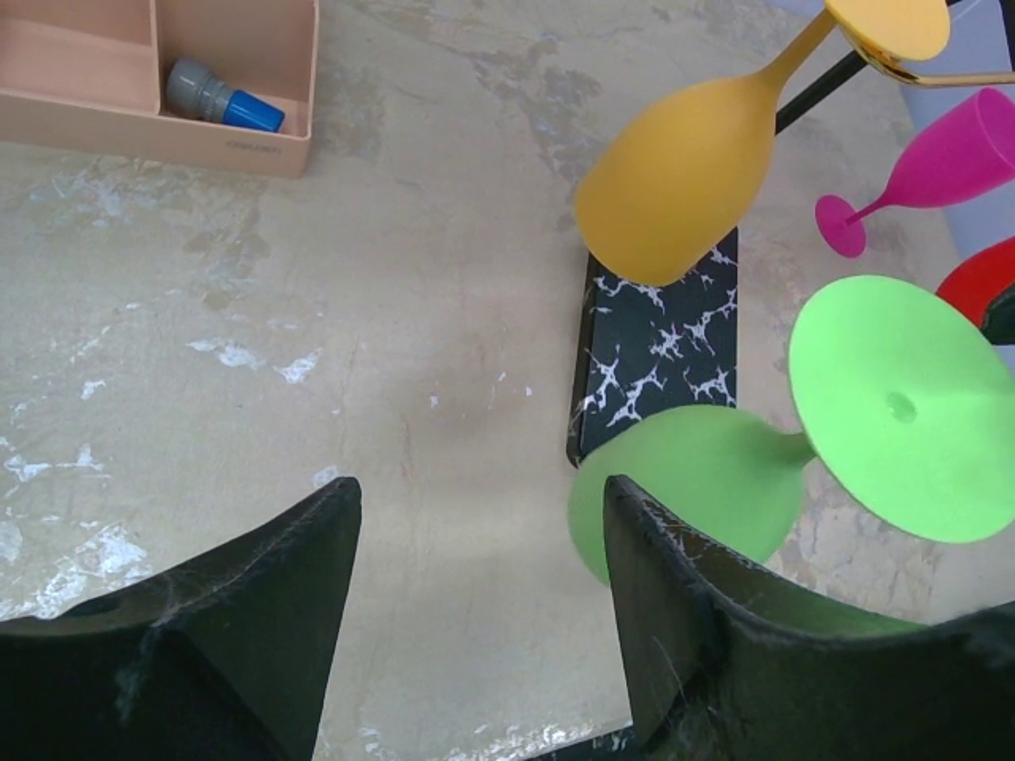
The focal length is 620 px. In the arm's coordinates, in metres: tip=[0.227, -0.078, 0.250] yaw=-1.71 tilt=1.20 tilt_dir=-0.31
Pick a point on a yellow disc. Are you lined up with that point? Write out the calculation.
Yellow disc: pixel (911, 30)
Spot straight below the gripper: (328, 553)
Offset right in the image ~ 0.147 m
Offset up in the image ~ 0.169 m
Image right, in the arm's axes = (cos(yaw), sin(yaw)) = (cos(-1.71), sin(-1.71)) = (-0.139, -0.990)
Image up, in the arm's axes = (-sin(yaw), cos(yaw)) = (0.990, -0.139)
Move = offset right * image right + offset up * image up = 0.147 * (-0.139, -0.990) + 0.169 * (0.990, -0.139) = (0.147, -0.169) m
New position = tip + move = (0.227, -0.078) + (0.147, -0.169) = (0.374, -0.247) m
Distance to move = sqrt(0.147**2 + (-0.169)**2) = 0.224 m
Lined up (within 0.02 m)? 0.224 >= 0.02, so no
